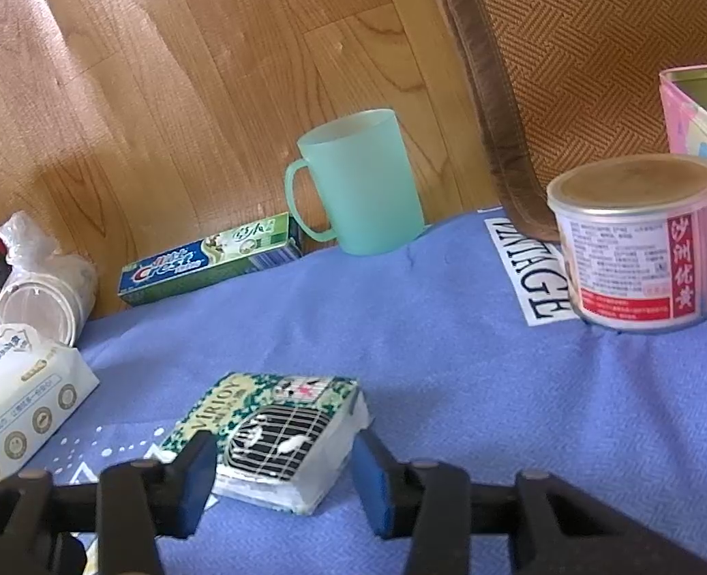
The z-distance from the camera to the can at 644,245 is 17.1 cm.
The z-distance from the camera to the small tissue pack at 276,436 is 17.7 cm.
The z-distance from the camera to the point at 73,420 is 29.0 cm.
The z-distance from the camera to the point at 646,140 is 37.1 cm.
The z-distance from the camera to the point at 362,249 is 39.8 cm.
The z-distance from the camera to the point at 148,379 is 31.2 cm.
